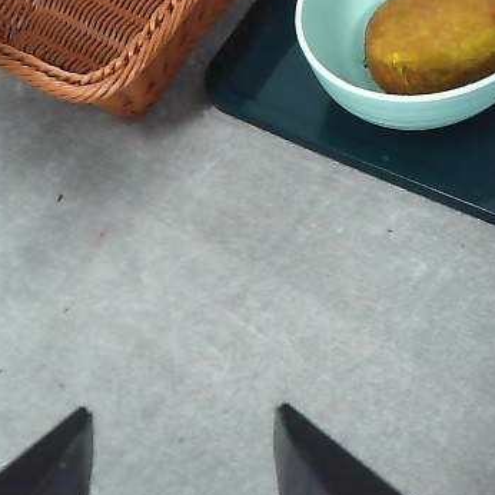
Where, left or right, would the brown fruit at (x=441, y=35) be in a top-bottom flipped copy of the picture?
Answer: Right.
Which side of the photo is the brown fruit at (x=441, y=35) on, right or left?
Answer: Right.
